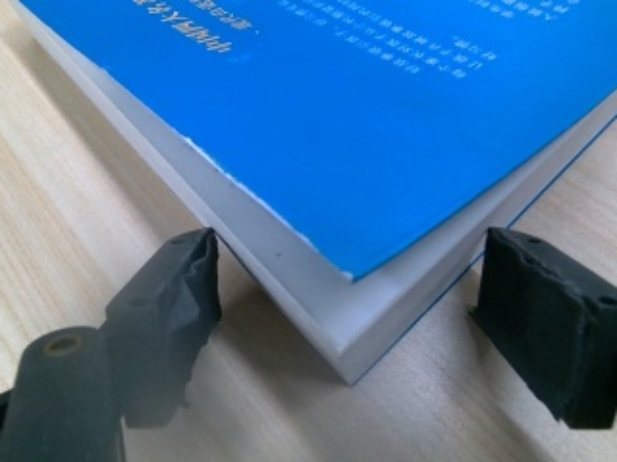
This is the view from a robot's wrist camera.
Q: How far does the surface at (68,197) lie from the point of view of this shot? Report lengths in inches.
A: Roughly 5.0 in.
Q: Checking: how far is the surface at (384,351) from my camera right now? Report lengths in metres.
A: About 0.102 m.
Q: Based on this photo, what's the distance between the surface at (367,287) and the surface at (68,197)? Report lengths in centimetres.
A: The distance is about 9.8 cm.
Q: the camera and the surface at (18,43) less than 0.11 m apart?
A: No.
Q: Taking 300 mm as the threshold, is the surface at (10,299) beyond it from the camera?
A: No.
